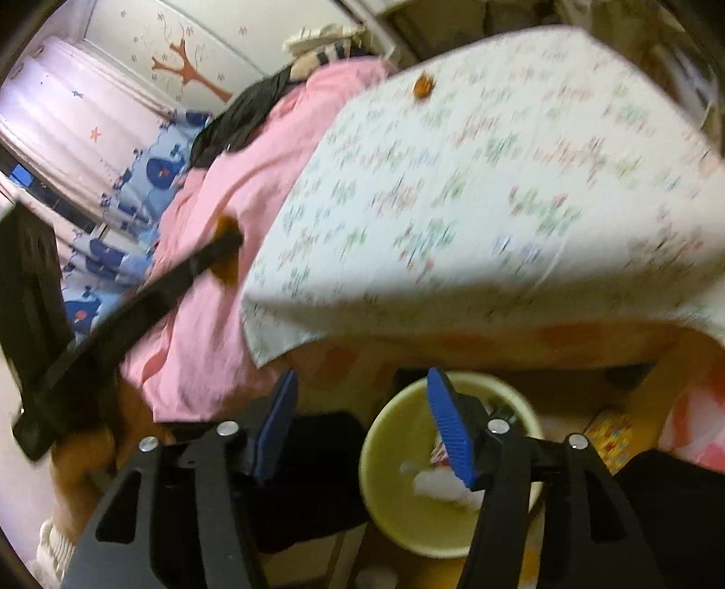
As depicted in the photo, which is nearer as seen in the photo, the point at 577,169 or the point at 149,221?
the point at 577,169

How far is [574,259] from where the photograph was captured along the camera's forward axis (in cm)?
11.8

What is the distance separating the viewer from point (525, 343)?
24.2 cm

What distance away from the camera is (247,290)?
1.069ft

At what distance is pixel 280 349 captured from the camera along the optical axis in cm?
34.5

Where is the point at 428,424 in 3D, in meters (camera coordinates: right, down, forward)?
(0.104, 0.204, 0.405)

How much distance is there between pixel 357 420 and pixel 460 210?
0.351 m

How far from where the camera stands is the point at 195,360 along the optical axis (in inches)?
12.29

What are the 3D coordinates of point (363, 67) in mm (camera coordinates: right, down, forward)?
(3, -650, 616)

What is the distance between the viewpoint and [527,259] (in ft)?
0.445

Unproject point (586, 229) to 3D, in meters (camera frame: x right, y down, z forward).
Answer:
(0.121, -0.037, 0.115)

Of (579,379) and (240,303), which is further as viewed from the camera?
(579,379)

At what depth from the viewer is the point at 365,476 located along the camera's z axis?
30.5 centimetres

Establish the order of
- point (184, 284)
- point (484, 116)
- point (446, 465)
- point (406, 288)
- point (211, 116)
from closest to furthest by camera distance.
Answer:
point (184, 284), point (406, 288), point (484, 116), point (446, 465), point (211, 116)

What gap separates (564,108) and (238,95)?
5.627ft

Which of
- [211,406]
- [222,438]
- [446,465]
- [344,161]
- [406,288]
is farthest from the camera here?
[446,465]

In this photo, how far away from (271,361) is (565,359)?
0.361 metres

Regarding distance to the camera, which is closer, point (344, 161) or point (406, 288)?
point (406, 288)

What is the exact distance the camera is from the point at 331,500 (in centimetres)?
29.1

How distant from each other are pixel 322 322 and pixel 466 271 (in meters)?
0.167

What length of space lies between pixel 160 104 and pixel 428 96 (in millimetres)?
1702

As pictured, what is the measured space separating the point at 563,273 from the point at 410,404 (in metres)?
0.280

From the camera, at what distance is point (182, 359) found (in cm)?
31.3
